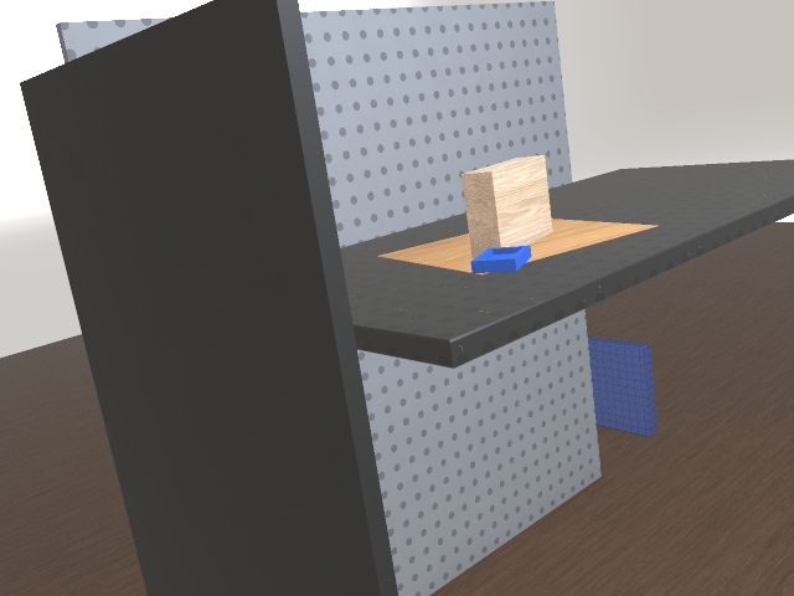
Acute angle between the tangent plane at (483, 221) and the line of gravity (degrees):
0
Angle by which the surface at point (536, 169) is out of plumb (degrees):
0
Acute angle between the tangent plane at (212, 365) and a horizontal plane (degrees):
90
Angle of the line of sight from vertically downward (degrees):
77
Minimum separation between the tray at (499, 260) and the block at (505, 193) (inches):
0.3
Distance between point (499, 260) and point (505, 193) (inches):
5.5
